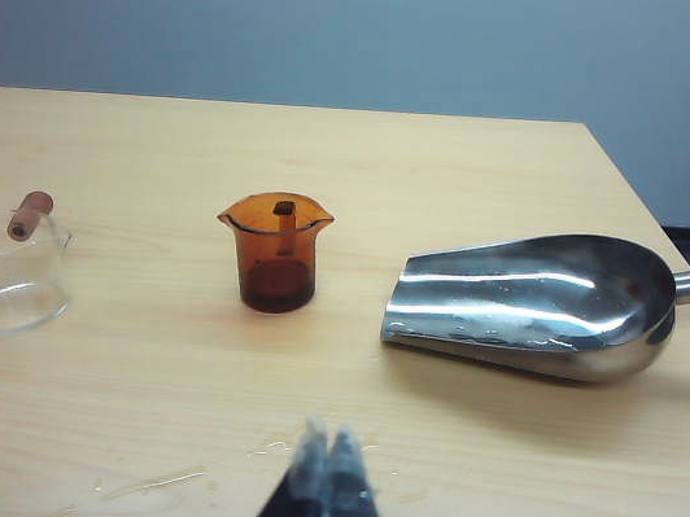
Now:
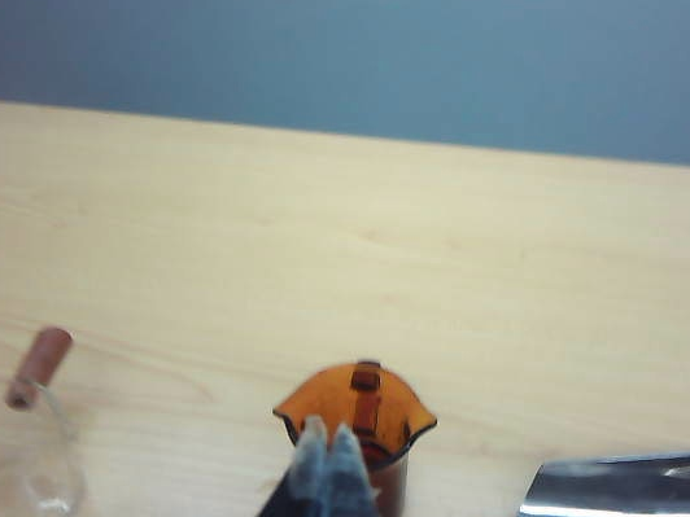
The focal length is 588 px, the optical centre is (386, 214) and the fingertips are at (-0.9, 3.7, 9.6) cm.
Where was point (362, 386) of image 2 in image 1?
[282, 211]
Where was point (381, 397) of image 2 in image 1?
[296, 215]
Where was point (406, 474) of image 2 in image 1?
[315, 256]
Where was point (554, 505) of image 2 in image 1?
[420, 275]
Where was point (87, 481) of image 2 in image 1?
[71, 292]
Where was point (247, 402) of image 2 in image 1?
[193, 251]
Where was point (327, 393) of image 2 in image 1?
[257, 215]
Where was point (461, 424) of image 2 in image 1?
[357, 256]
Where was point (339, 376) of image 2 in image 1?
[265, 203]
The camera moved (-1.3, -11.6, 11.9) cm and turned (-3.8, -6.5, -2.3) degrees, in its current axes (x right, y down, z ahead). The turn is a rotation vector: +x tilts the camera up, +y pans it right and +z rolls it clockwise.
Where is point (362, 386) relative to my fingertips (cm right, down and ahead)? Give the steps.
In image 1: (282, 211)
Lens distortion: small
With the camera's turn undone = (282, 211) rotated by (3.8, 6.5, 2.3) degrees = (351, 169)
Parallax in y = 169 - 386 = -217 px
Pixels from centre = 169 - 214 = -45 px
Depth = (focal length * move down - pixels from centre * move ahead) / parallax = (588 * (-11.6) - (-45) * 11.9) / (-217) = (-6820.8 - (-535.5)) / (-217) = -6285.3 / (-217) = 29.0 cm
Right of the camera = (x - centre x) * depth / focal length = (362 - 386) * 29.0 / 588 = -1.2 cm
Down from the camera = (y - centre y) * depth / focal length = (386 - 214) * 29.0 / 588 = 8.5 cm
Offset = (right, down, depth) - fingertips = (-1.2, 8.5, 29.0) - (-0.9, 3.7, 9.6) = (-0.3, 4.8, 19.4) cm
Between the fingers? no
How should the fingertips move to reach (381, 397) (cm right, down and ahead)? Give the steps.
In image 1: (296, 215)
Lens distortion: small
With the camera's turn undone = (296, 215) rotated by (3.8, 6.5, 2.3) degrees = (364, 174)
Parallax in y = 174 - 397 = -223 px
Pixels from centre = 174 - 214 = -40 px
Depth = (focal length * move down - pixels from centre * move ahead) / parallax = (588 * (-11.6) - (-40) * 11.9) / (-223) = (-6820.8 - (-476)) / (-223) = -6344.8 / (-223) = 28.5 cm
Right of the camera = (x - centre x) * depth / focal length = (381 - 386) * 28.5 / 588 = -0.2 cm
Down from the camera = (y - centre y) * depth / focal length = (397 - 214) * 28.5 / 588 = 8.9 cm
Offset = (right, down, depth) - fingertips = (-0.2, 8.9, 28.5) - (-0.9, 3.7, 9.6) = (0.7, 5.2, 18.9) cm
Between the fingers? no
